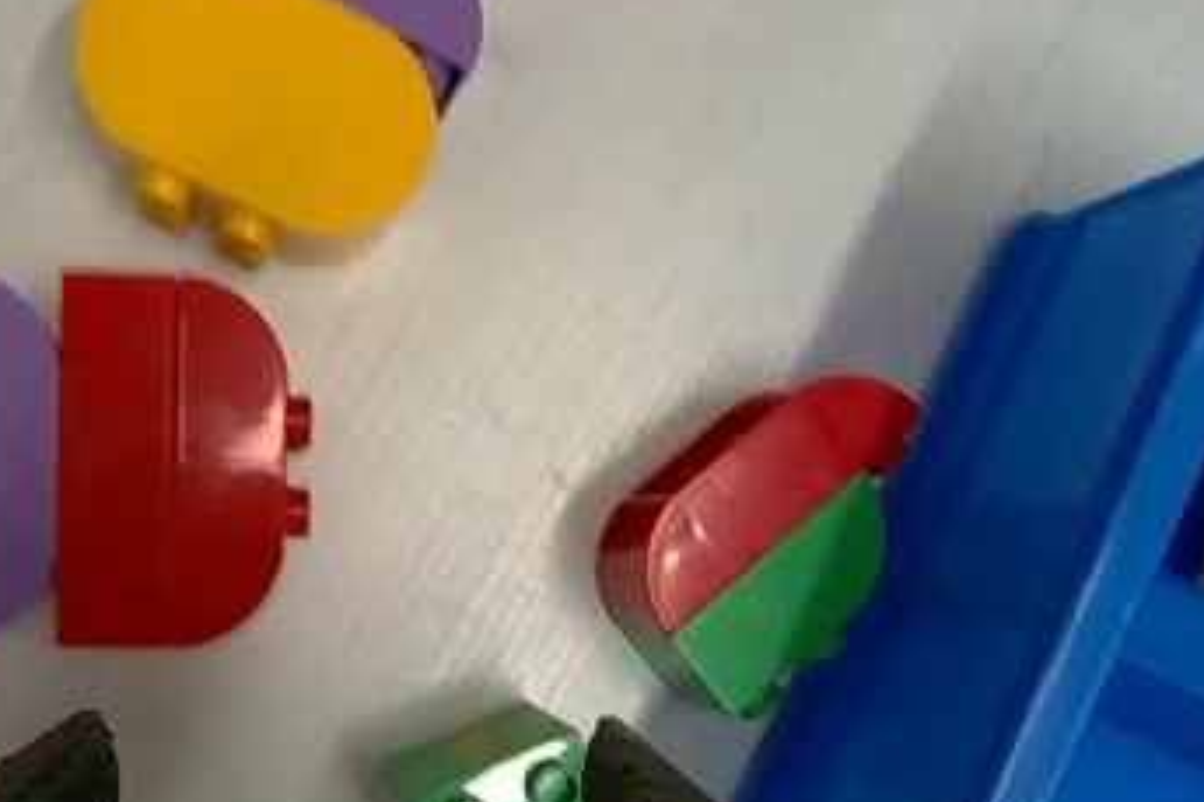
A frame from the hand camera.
In the photo, does the red lego at column 183, row 425 lie right or left of the green lego at column 488, row 793?

left

I need to know whether the red lego at column 183, row 425 is too wide for fingers that open to 0.07 m. Is it?

no

